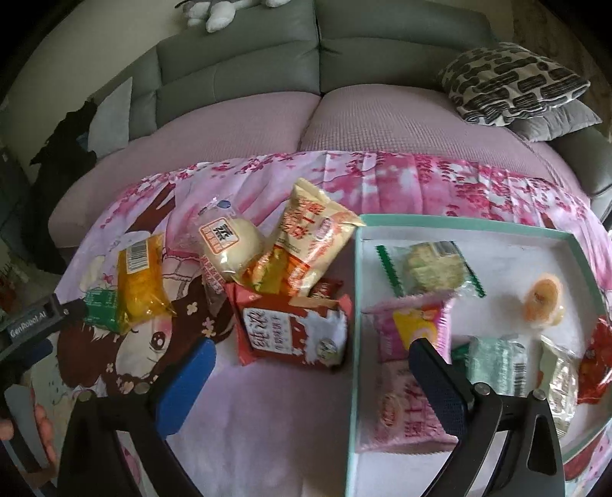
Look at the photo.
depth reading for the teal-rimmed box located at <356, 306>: 14.8 centimetres
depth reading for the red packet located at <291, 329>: 14.1 centimetres
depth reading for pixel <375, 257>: 19.1 centimetres
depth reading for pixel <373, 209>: 23.5 centimetres
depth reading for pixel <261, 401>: 14.6 centimetres
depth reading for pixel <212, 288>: 18.1 centimetres
